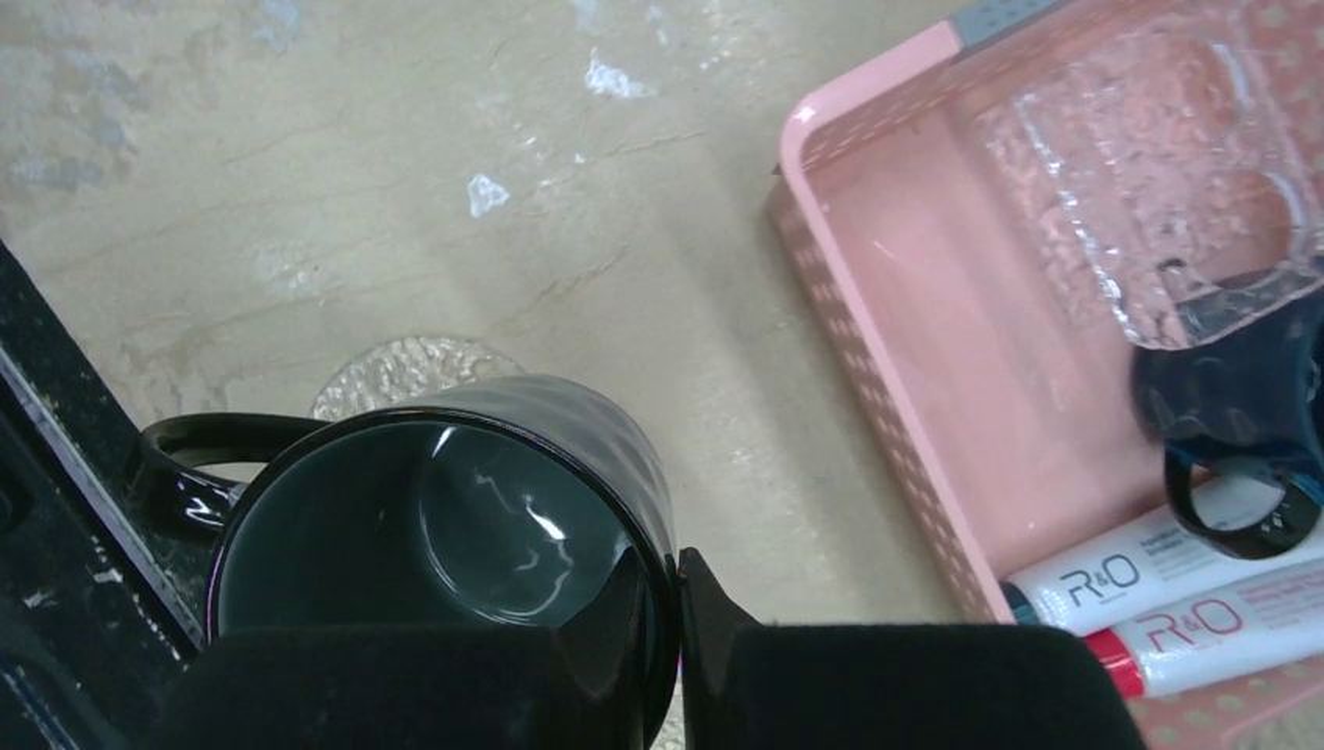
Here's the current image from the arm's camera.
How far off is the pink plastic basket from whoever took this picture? Roughly 293 mm
